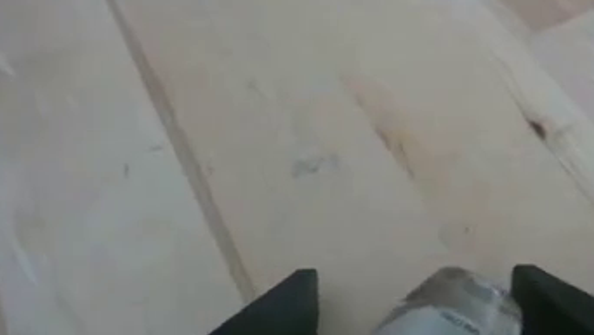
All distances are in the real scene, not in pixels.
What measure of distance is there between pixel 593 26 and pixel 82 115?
137mm

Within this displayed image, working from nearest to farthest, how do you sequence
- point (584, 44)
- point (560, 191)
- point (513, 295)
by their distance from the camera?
1. point (513, 295)
2. point (560, 191)
3. point (584, 44)

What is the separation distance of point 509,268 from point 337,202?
0.04m

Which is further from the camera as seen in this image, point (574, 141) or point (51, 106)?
point (51, 106)

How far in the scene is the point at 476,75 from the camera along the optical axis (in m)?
0.14

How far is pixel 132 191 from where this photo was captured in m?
0.14

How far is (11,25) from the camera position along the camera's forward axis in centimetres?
17.0

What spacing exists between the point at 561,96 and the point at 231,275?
9.2 cm

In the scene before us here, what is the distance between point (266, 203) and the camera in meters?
0.13

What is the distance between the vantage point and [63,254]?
130 millimetres

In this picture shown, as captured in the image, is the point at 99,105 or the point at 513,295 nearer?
the point at 513,295

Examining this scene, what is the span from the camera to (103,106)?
151 mm

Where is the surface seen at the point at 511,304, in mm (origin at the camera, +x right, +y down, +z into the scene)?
(39, 25, 98)

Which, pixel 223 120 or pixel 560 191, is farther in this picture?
pixel 223 120

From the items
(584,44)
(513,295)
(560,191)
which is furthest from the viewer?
(584,44)

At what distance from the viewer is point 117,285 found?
124mm

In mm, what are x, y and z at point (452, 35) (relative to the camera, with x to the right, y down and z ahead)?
(42, -36, 150)

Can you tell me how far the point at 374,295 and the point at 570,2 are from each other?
0.10 metres

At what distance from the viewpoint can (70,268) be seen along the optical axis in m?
0.13

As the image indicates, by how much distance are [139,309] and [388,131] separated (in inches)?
2.71

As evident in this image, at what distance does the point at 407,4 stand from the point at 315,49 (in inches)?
1.20

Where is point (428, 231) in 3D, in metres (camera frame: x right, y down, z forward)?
(0.029, 0.014, 0.120)

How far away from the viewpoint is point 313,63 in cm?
15.0
